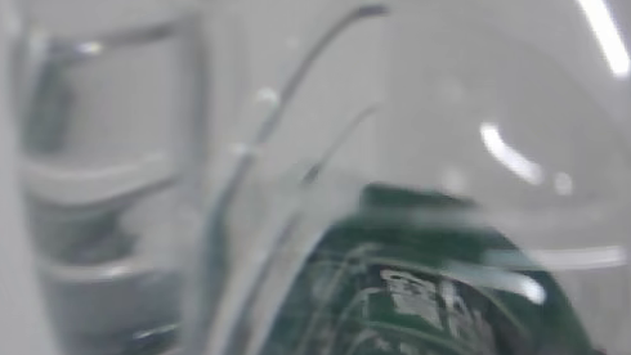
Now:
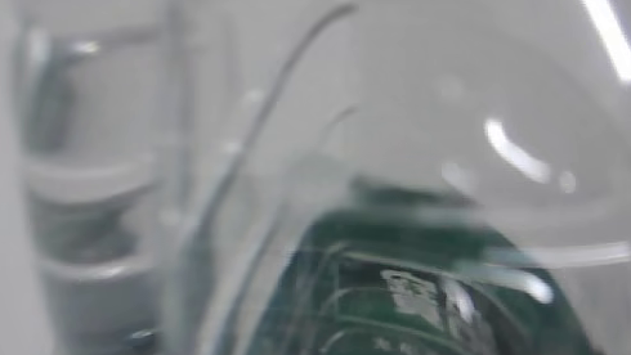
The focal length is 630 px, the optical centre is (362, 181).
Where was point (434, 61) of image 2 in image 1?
[465, 69]
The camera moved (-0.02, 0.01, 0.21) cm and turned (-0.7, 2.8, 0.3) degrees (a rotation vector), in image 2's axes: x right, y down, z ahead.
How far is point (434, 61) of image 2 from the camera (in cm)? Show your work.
Match in image 1: (465, 69)
Lens distortion: small
Without the rotation = (465, 69) rotated by (0.7, -2.8, -0.3) degrees = (433, 61)
Parallax in x = 433 − 434 = -1 px, too small to triangulate
Depth by eye ≈ 32.9 cm
